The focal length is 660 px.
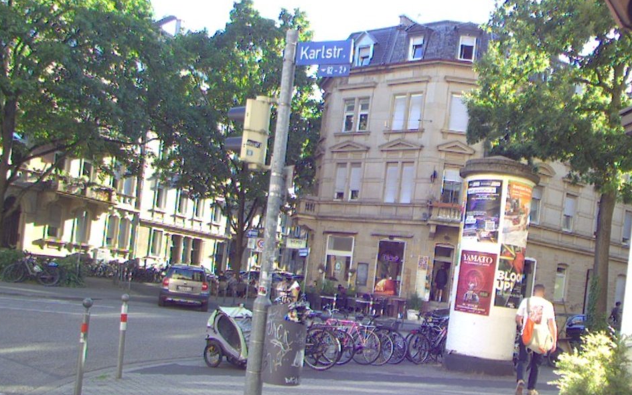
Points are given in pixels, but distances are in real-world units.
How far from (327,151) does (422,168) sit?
654cm

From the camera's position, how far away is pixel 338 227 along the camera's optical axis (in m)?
36.2

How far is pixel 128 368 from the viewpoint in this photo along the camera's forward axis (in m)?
9.94

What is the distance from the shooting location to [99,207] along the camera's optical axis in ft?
148

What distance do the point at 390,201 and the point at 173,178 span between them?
48.9 feet

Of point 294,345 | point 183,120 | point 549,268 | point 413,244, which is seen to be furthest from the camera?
point 549,268

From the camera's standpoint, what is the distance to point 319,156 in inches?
1527

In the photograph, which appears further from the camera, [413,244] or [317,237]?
[317,237]

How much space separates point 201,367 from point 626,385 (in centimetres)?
669

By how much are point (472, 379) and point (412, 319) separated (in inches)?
778

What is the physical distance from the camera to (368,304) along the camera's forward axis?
2995cm

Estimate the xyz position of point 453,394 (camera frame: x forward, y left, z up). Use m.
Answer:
(9.31, -2.02, -2.77)

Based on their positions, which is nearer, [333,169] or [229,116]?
[229,116]

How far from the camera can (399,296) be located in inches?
1286

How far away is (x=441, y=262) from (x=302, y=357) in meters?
32.9

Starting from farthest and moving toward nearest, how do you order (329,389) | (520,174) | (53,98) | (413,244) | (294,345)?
(413,244), (53,98), (520,174), (329,389), (294,345)

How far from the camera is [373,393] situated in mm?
8808

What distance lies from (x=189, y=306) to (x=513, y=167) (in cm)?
1509

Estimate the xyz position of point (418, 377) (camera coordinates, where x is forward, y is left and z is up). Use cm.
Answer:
(1147, -184, -309)

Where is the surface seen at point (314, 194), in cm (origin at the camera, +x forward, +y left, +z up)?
(3871, 2, 10)

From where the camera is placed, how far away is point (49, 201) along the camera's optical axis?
135 ft

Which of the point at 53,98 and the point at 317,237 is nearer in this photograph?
the point at 53,98

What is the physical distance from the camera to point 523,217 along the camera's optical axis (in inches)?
513
